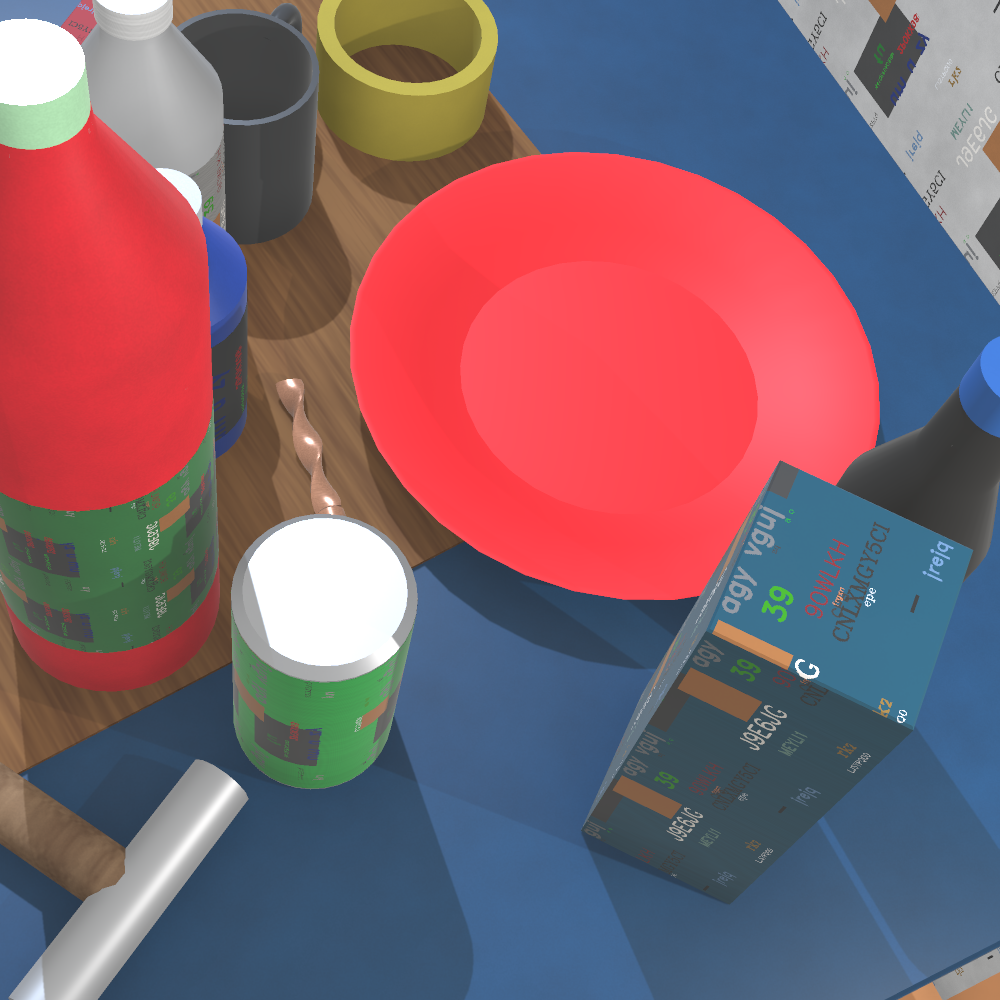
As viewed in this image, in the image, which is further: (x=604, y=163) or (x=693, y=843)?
(x=604, y=163)

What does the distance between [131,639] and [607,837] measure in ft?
0.685

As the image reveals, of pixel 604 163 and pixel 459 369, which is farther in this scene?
pixel 604 163

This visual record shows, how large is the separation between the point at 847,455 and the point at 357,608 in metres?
0.289

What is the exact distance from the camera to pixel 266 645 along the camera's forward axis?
0.520 metres

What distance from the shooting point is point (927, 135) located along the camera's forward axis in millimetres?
1048

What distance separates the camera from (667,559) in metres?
0.681

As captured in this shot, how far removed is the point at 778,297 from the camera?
0.767 metres

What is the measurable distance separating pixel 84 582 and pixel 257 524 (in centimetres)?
14.3

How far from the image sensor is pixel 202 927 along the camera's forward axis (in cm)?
58.9

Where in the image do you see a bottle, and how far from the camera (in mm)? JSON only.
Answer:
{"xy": [99, 386], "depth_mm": 438}

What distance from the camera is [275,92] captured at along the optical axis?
2.471 ft

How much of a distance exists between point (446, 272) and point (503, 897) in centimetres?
30.6

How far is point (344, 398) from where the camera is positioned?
28.20 inches

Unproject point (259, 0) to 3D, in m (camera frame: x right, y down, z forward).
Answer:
(-0.133, -0.277, 0.837)

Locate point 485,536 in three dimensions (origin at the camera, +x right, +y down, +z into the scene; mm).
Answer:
(-6, 16, 665)

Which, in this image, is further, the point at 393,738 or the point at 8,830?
the point at 393,738

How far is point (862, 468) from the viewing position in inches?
21.98
